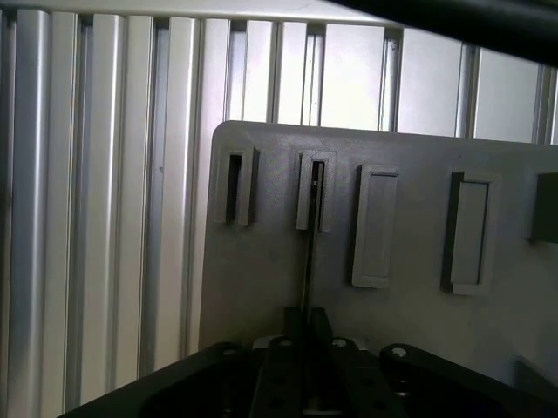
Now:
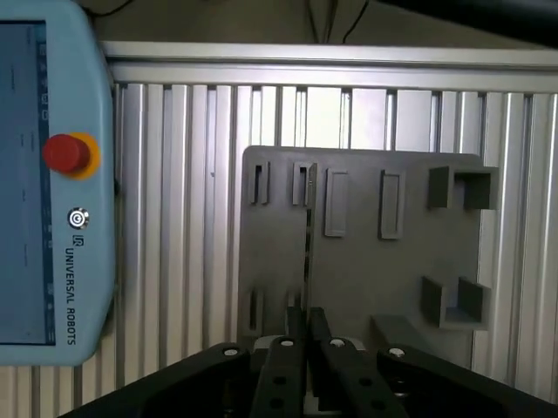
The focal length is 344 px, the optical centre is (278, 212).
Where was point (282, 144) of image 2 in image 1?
[281, 119]
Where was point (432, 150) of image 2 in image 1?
[536, 139]
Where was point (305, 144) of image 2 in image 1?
[320, 122]
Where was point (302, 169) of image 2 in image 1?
[315, 164]
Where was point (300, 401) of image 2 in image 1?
on the gripper
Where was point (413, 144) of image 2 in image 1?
[503, 129]
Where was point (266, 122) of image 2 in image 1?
[254, 82]
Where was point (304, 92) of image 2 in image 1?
[320, 33]
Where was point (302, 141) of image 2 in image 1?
[315, 115]
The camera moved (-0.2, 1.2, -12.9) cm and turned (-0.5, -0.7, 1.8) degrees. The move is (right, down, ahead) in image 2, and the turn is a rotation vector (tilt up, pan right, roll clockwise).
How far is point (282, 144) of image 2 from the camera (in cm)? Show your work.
Match in image 1: (281, 119)
Lens distortion: small
Without the rotation = (281, 119) rotated by (0.5, 0.7, -1.8) degrees = (282, 116)
Shift in y = 116 − 144 = -28 px
Pixels from centre = 116 − 212 = -96 px
Depth = (focal length × move down − pixels from centre × move ahead) / shift = (344 × 1.2 − (-96) × (-12.9)) / (-28) = (412.8 − 1238.4) / (-28) = -825.6 / (-28) = 29.5 cm
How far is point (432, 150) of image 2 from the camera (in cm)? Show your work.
Match in image 1: (536, 139)
Lens distortion: small
Without the rotation = (536, 139) rotated by (0.5, 0.7, -1.8) degrees = (541, 127)
Shift in x = 541 − 432 = 109 px
Pixels from centre = 541 − 278 = 263 px
Depth = (focal length × move right − pixels from centre × move ahead) / shift = (344 × (-0.2) − 263 × (-12.9)) / 109 = (-68.8 − (-3392.7)) / 109 = 3323.9 / 109 = 30.5 cm
